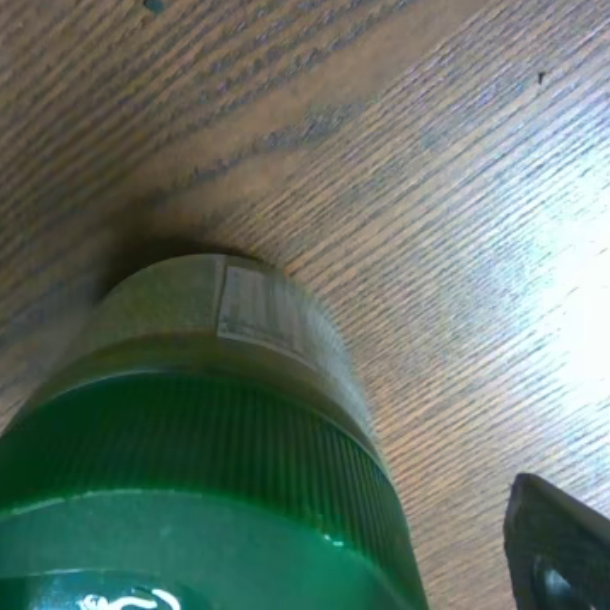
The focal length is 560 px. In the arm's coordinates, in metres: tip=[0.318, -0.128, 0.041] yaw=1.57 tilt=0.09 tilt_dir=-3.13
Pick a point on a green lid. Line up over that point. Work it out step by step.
Green lid: pixel (175, 491)
Spot straight below the gripper: (252, 370)
Gap right in the image ≈ -0.008 m
Gap up in the image ≈ 0.025 m, ignoring height (the point only appears below the landing spot because of the viewpoint)
Image right, in the arm's axes = (cos(yaw), sin(yaw)) = (cos(1.57), sin(1.57)) = (0.001, 1.000)
Image up, in the arm's axes = (-sin(yaw), cos(yaw)) = (-1.000, 0.001)
Move = gap right × image right + gap up × image up = -0.008 × (0.001, 1.000) + 0.025 × (-1.000, 0.001) = (-0.025, -0.008) m
New position = tip + move = (0.318, -0.128) + (-0.025, -0.008) = (0.293, -0.136) m
Length of the move = √((-0.025)² + (-0.008)²) = 0.026 m
Lined up before the move (within 0.02 m)? 0.026 ≥ 0.02, so no
